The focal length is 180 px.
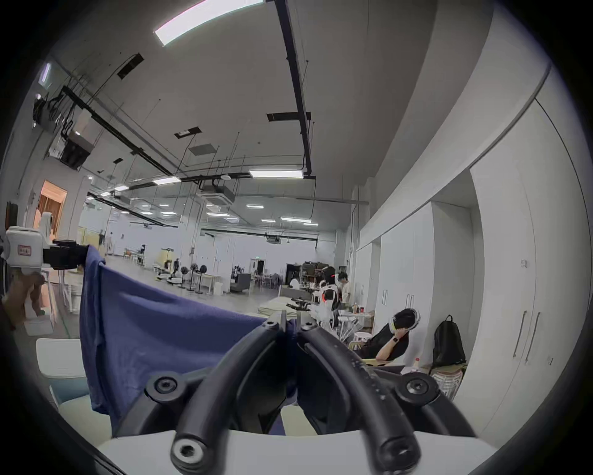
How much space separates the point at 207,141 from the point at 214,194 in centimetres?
217.1

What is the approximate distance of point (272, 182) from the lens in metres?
6.927

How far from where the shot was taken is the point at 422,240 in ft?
5.652

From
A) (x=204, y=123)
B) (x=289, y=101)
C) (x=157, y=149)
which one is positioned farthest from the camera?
(x=157, y=149)

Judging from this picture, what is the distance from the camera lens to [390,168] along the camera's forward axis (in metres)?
4.482

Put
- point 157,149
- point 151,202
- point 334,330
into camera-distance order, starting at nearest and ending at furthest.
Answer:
point 334,330 < point 157,149 < point 151,202

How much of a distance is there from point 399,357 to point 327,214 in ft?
23.097

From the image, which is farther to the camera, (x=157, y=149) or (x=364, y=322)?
(x=157, y=149)

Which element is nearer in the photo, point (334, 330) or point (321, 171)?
point (334, 330)

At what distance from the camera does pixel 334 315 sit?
2248 millimetres

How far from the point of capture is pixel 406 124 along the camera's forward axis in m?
3.110

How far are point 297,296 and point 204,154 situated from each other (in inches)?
244.23

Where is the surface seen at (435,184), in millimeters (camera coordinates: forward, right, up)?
(1427, 1474, 565)

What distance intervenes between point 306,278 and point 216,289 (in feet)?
12.987

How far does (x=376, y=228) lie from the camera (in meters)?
3.751

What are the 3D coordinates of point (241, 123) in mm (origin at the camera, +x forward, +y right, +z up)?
(4210, -1598, 3313)

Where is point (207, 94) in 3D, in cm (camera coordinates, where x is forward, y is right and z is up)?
(307.1, -228.1, 363.0)

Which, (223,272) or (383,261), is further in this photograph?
(223,272)

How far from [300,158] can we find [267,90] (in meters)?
2.768

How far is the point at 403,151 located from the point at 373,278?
3203mm

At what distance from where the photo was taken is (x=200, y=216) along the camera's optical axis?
8078mm

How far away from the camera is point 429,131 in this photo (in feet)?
7.360

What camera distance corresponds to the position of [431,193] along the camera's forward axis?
152.2 centimetres
